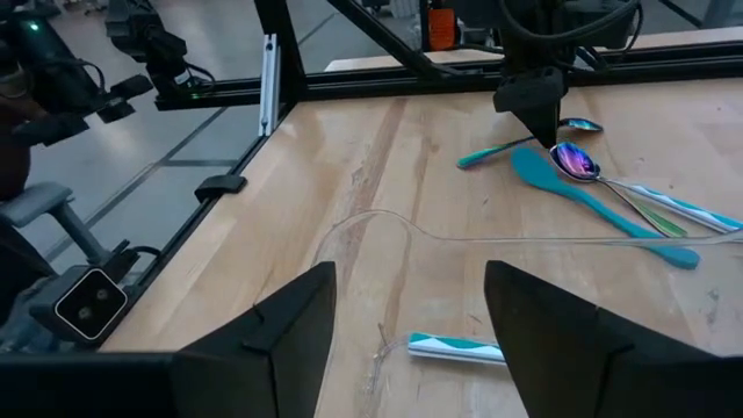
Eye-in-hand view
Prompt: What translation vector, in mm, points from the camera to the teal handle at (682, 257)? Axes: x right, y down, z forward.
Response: (229, 34, 275)

